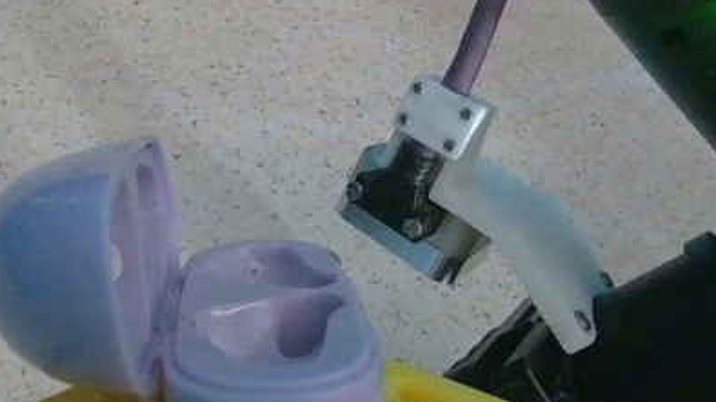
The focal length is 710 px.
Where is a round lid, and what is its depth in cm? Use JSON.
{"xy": [80, 239], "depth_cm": 5.8}
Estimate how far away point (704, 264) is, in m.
0.162
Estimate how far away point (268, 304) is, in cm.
7.4
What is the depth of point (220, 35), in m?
0.410
